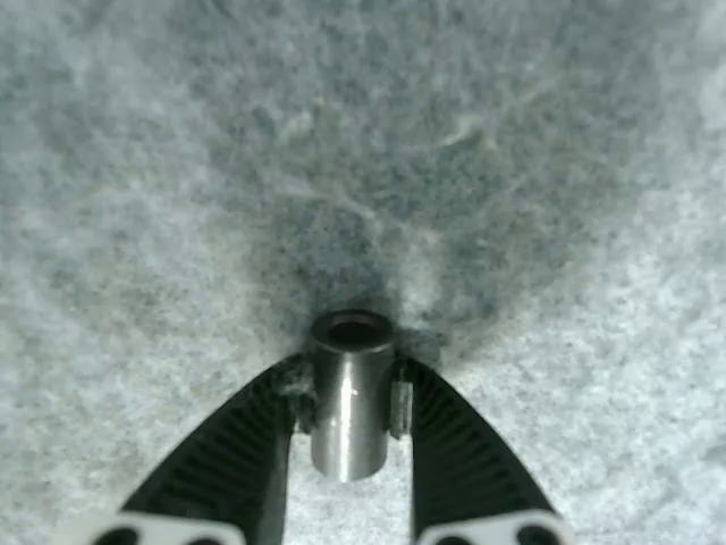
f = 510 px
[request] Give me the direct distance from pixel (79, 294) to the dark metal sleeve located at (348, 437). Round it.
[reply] 8 centimeters
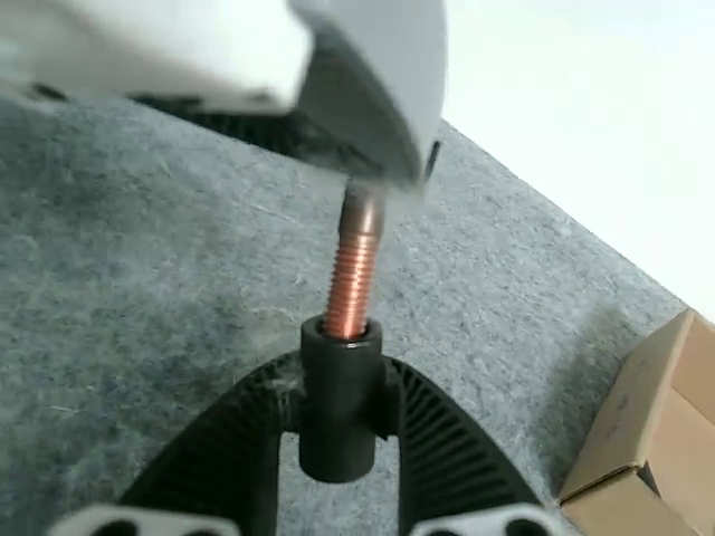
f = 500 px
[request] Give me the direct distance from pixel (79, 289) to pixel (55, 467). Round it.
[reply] 7 centimeters
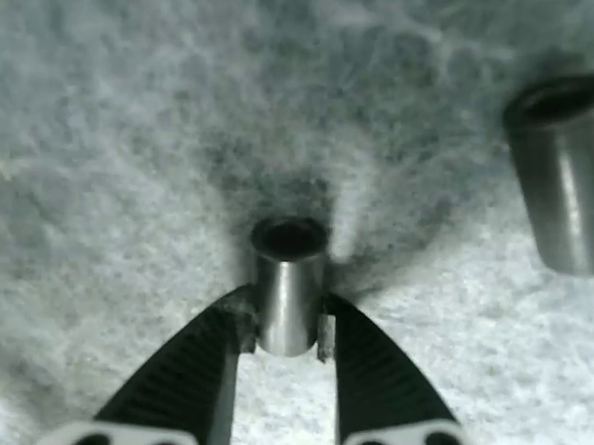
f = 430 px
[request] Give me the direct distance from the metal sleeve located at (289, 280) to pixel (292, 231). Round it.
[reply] 1 centimeter
